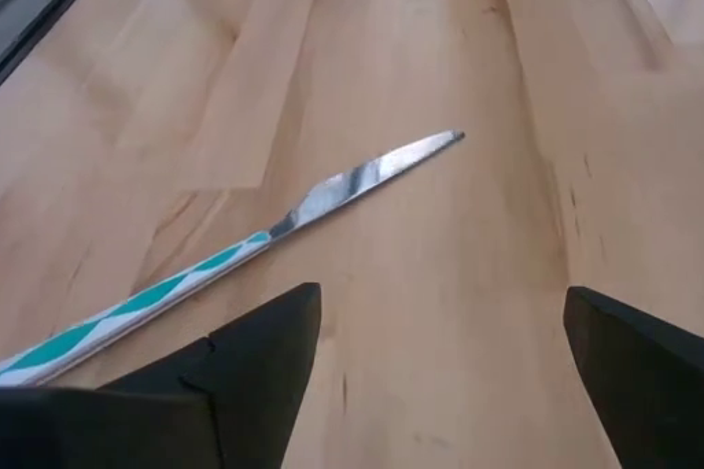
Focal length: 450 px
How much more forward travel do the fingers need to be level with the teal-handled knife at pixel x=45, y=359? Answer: about 1.7 inches
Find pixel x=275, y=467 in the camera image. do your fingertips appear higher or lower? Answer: higher
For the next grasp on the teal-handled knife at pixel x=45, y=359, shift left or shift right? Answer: left
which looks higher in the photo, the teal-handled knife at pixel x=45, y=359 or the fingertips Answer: the fingertips
